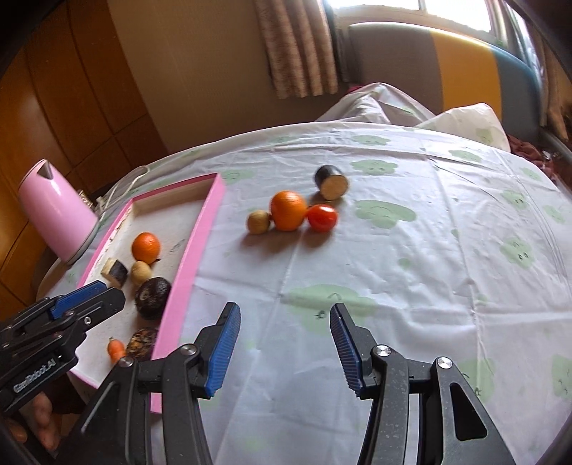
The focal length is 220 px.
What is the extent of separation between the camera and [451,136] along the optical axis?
0.309 metres

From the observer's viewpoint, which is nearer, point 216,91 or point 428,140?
point 428,140

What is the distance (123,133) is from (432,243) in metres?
1.737

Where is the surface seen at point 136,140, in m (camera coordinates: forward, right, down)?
(1.189, -1.079, -0.801)

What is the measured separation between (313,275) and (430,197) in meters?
0.175

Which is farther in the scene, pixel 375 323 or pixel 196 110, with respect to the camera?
pixel 196 110

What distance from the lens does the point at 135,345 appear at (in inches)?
5.36

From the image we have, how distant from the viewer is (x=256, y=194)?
0.287 m

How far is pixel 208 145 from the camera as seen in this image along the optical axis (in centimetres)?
42.0

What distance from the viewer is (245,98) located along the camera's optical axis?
1.082 meters

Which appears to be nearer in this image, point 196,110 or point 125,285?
point 125,285

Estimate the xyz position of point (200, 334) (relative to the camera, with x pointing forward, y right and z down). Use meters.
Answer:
(0.088, -0.037, 0.038)

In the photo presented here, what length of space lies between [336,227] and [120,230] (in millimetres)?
332

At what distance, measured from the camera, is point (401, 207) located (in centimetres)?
21.7

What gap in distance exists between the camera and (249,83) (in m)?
0.998

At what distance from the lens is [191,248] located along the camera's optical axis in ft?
0.667

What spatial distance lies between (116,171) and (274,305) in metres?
1.536
